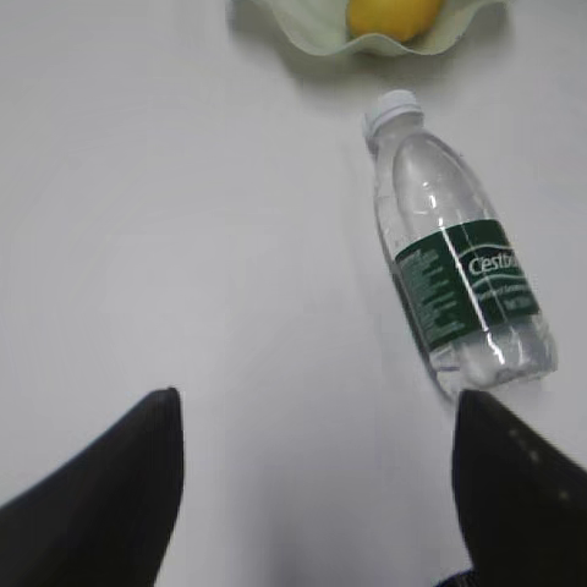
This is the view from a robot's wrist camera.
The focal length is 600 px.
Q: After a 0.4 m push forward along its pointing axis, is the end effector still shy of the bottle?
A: No.
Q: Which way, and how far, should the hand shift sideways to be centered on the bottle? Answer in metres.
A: Right: 0.075 m.
